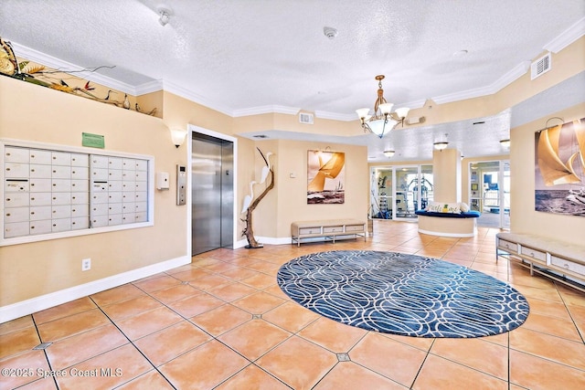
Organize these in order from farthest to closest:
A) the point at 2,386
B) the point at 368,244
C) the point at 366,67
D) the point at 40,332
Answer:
1. the point at 368,244
2. the point at 366,67
3. the point at 40,332
4. the point at 2,386

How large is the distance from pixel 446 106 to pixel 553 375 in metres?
4.13

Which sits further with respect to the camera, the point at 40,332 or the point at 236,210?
the point at 236,210

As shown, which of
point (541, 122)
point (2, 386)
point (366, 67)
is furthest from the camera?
point (541, 122)

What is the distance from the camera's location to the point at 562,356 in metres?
1.99

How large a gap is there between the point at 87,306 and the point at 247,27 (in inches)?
141

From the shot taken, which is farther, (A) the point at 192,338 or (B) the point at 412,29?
(B) the point at 412,29

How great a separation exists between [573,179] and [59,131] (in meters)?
6.73

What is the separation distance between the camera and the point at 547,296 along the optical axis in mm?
3098

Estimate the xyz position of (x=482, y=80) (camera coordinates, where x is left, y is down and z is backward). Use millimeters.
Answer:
(-2936, -1769, -3896)

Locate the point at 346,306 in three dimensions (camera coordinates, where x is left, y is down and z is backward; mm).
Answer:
(-617, 1266, -2857)

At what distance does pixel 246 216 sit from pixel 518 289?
476 centimetres

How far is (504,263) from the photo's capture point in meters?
4.45

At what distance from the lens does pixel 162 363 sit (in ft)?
6.31

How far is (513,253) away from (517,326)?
2.12 m

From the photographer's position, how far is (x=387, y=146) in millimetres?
7000

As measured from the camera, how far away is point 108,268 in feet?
11.1

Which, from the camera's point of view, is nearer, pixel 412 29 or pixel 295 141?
pixel 412 29

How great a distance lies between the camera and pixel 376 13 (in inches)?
96.0

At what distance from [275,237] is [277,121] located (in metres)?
2.64

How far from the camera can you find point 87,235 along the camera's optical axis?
3178 mm

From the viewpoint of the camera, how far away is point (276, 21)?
2.57 metres

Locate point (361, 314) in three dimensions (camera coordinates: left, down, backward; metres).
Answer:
(-0.73, 1.27, -2.66)
